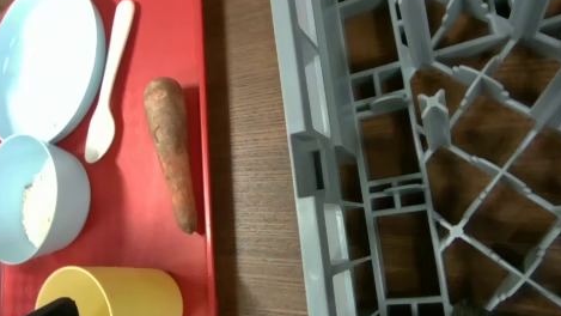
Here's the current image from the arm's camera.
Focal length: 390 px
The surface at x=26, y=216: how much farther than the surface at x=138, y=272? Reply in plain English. Relative to the camera, the surface at x=26, y=216 is deeper than the surface at x=138, y=272 by 97 mm.
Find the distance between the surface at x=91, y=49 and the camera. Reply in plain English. The distance between the lens and the surface at x=91, y=49 is 380 mm.
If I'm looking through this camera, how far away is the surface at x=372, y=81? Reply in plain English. The camera is separated from the surface at x=372, y=81 by 261 mm.
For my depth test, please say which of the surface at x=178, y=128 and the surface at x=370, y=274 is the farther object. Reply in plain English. Between the surface at x=178, y=128 and the surface at x=370, y=274, the more distant from the lens is the surface at x=178, y=128.
